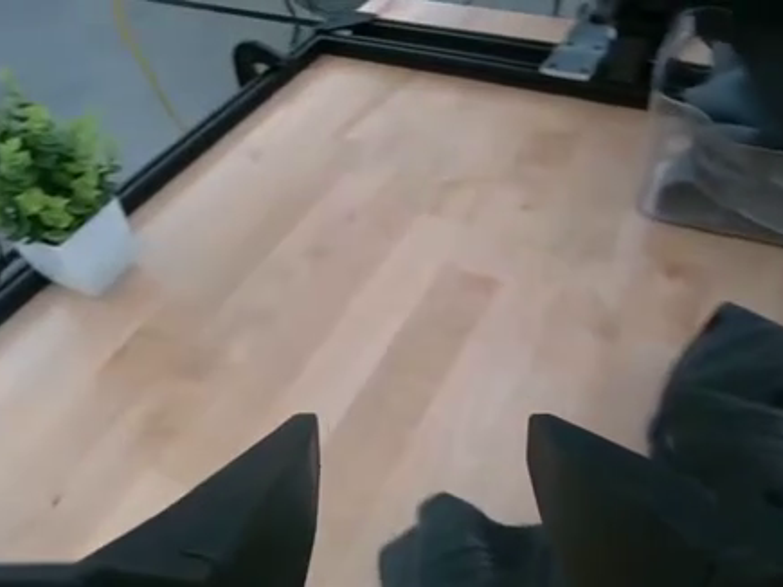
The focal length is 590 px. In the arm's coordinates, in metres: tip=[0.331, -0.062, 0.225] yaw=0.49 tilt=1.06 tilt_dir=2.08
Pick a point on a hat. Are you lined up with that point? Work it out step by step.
Hat: at (756, 433)
Spot straight below the gripper: below the picture
Offset right in the picture ≈ 0.173 m
Offset up in the picture ≈ 0.087 m
Picture right, in the arm's axes = (cos(yaw), sin(yaw)) = (cos(0.49), sin(0.49)) = (0.882, 0.471)
Picture up, in the arm's axes = (-sin(yaw), cos(yaw)) = (-0.471, 0.882)
Move = offset right · picture right + offset up · picture up = 0.173 · (0.882, 0.471) + 0.087 · (-0.471, 0.882) = (0.112, 0.158) m
Target = tip + move = (0.331, -0.062) + (0.112, 0.158) = (0.443, 0.096) m
Length of the move = √(0.112² + 0.158²) = 0.194 m
Lined up (within 0.02 m)? 0.194 ≥ 0.02, so no
